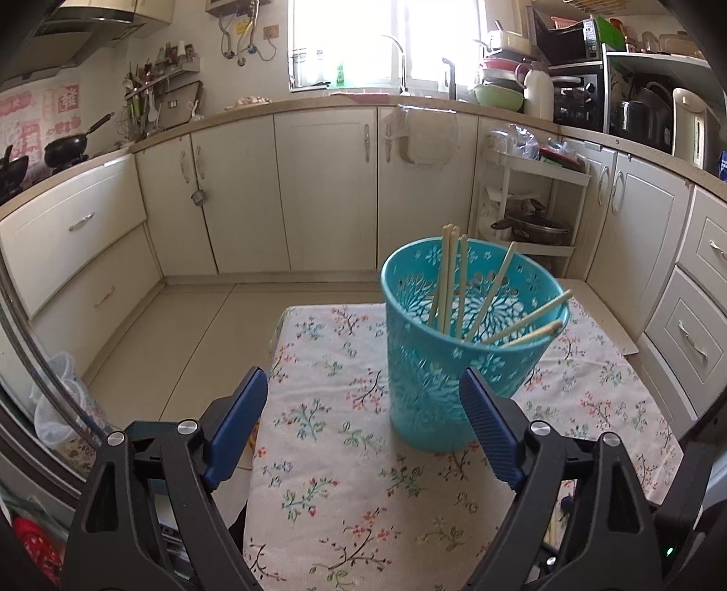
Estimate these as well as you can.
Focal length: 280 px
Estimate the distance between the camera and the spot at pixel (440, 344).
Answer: roughly 0.136 m
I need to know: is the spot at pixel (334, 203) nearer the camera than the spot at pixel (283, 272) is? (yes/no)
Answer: yes
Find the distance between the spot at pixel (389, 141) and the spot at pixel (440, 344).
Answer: roughly 0.920 m
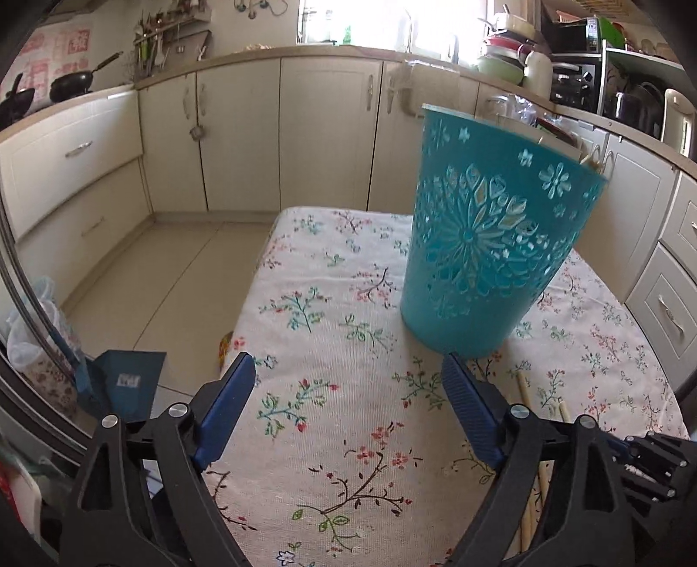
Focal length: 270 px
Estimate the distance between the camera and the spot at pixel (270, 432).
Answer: roughly 0.132 m
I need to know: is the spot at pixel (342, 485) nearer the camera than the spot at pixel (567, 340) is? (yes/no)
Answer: yes
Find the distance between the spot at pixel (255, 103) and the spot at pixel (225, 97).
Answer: roughly 0.133 m
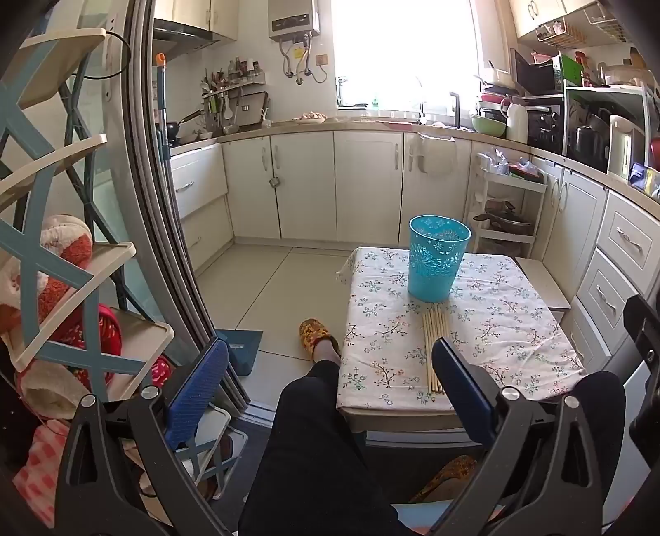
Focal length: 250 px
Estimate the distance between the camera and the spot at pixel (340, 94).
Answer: roughly 1.526 m
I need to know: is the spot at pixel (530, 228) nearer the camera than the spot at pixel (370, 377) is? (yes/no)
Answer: no
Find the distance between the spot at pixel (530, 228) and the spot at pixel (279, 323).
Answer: roughly 1.302 m
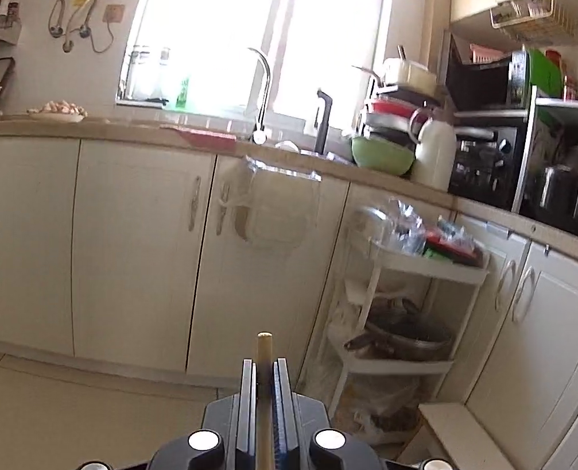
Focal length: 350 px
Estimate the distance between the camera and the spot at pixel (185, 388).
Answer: roughly 1.026 m
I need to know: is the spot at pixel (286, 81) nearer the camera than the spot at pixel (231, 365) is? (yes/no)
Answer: no
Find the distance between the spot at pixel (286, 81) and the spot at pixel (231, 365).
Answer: roughly 1.167 m
